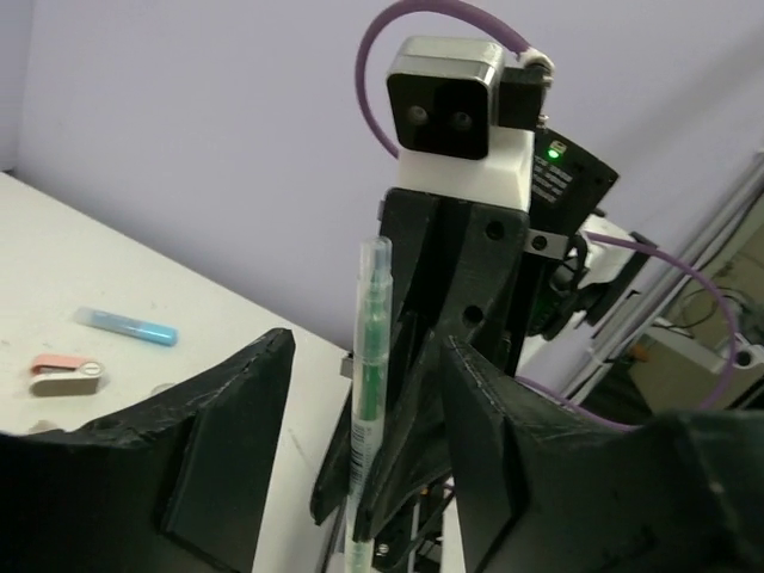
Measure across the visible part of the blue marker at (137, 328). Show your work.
Real size ≈ 12.4 cm
Edge pixels: (75, 313), (177, 338)
Size in the image = √((177 − 75)² + (338 − 313)²) = 105 px
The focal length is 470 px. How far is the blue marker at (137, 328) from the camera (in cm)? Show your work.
Depth = focal length × real size ÷ size in the image = 470 × 12.4 ÷ 105 = 55.5 cm
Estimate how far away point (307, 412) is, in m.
0.62
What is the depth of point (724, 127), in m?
0.60
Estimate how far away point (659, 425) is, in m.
0.04
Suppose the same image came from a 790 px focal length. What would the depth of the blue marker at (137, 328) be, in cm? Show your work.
Depth = focal length × real size ÷ size in the image = 790 × 12.4 ÷ 105 = 93.3 cm
